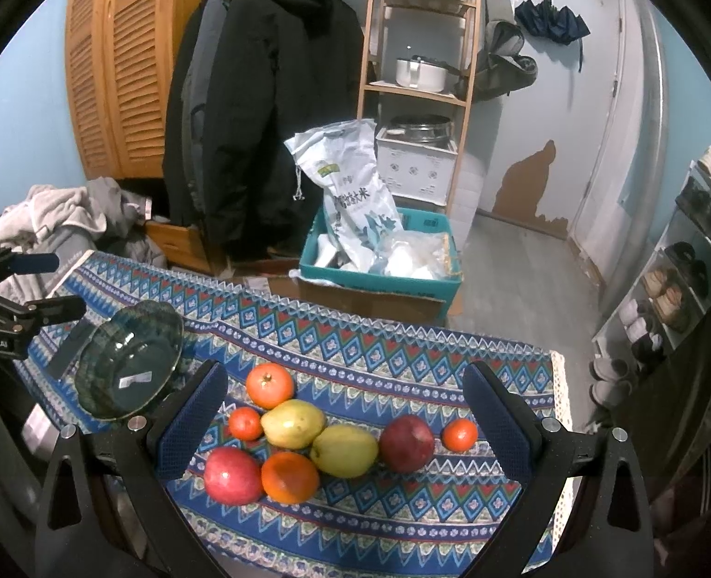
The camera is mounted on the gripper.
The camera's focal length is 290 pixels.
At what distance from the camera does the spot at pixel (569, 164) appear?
46.5 in.

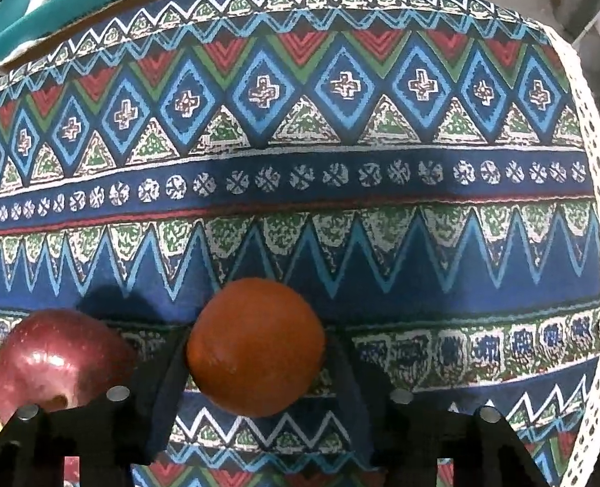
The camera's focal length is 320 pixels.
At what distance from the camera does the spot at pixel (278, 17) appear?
4.9 in.

